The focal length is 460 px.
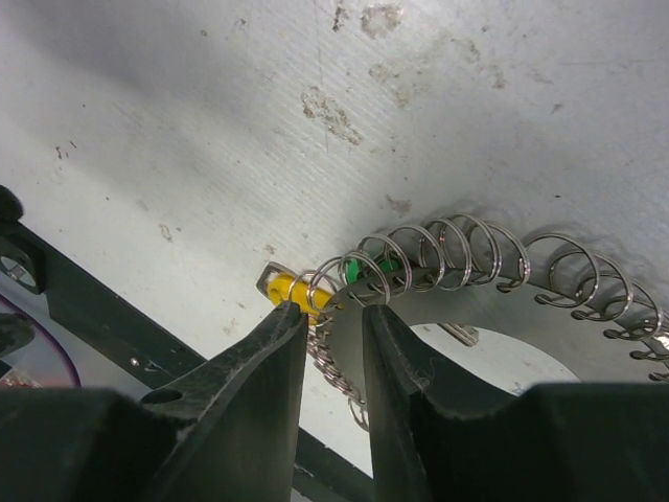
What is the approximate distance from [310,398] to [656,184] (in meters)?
0.222

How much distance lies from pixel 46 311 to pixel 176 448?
42.1cm

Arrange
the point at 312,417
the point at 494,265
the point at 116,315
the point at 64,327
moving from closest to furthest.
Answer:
1. the point at 494,265
2. the point at 312,417
3. the point at 116,315
4. the point at 64,327

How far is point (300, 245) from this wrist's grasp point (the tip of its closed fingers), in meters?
0.040

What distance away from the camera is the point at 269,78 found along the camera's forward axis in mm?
135

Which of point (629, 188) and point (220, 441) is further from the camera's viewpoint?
point (629, 188)

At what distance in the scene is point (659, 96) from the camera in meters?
0.093

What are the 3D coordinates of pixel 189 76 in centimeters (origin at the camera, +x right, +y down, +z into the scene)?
(-4.7, -5.7, 14.9)

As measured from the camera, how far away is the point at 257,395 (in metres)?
0.076

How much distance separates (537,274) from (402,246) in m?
0.043

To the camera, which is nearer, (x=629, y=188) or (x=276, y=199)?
(x=629, y=188)

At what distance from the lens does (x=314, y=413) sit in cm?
29.0

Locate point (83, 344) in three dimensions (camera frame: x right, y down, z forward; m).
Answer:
(-0.228, 0.085, 0.413)

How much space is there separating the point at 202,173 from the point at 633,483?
17.2 cm

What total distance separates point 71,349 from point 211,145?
1.230ft

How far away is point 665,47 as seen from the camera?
0.287 ft

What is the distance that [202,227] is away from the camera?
204mm

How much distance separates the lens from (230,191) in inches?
7.02

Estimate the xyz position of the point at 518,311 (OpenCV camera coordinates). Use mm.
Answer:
(60, 20, 146)

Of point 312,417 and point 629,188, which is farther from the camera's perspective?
point 312,417

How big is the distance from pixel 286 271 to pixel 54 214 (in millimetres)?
162

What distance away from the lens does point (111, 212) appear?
233 mm

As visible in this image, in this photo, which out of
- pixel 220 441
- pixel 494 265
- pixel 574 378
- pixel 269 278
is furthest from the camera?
pixel 269 278

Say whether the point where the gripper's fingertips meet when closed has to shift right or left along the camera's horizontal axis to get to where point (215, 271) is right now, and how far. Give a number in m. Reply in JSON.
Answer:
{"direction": "left", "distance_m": 0.058}

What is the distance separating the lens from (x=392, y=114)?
0.125 meters

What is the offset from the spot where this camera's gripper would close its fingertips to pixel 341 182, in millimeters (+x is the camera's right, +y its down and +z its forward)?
(3, -41, 1)

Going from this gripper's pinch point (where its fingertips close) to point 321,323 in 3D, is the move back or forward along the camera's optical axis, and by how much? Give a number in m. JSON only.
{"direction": "forward", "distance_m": 0.050}
